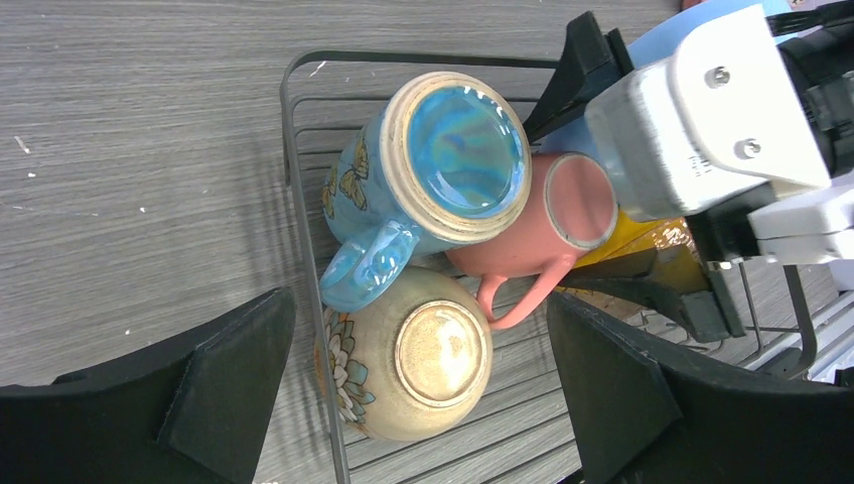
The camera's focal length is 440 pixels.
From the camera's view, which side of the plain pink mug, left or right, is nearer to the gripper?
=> Left.
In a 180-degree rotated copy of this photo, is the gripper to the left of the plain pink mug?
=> No.
